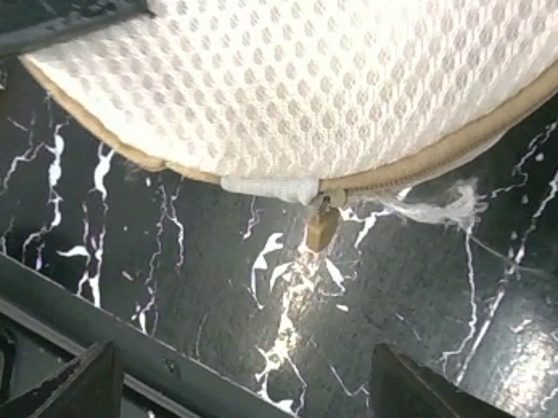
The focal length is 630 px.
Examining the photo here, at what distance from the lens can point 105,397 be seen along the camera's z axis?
0.418ft

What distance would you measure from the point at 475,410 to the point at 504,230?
0.17 m

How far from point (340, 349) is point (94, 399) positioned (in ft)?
0.62

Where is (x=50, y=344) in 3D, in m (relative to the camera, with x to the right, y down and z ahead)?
(-0.142, 0.084, 0.377)

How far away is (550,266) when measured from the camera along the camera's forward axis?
254 millimetres

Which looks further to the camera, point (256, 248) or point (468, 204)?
point (256, 248)

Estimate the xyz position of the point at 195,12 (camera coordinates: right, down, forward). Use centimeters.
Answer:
(-1.9, -4.5, 14.9)

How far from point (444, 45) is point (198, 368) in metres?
0.24

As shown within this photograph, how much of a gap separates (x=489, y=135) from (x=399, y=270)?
132 millimetres

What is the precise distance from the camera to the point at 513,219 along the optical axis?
0.848 ft

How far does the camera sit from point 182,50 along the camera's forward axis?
0.15 m

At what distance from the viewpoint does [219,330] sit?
321 millimetres

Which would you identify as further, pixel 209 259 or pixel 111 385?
pixel 209 259

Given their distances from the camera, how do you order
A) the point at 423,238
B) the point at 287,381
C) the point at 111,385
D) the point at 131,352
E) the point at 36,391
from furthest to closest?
1. the point at 131,352
2. the point at 287,381
3. the point at 423,238
4. the point at 111,385
5. the point at 36,391

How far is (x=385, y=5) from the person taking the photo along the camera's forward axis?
14.6 centimetres

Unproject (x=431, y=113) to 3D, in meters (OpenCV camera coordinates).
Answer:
(0.035, -0.022, 0.151)

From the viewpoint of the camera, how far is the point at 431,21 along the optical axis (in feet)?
0.48

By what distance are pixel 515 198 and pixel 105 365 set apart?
0.19 m

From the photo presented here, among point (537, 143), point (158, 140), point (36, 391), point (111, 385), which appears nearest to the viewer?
point (36, 391)

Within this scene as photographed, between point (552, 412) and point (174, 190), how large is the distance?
7.99 inches

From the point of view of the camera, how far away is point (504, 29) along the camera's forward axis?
14.6cm

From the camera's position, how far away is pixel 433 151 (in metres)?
0.15
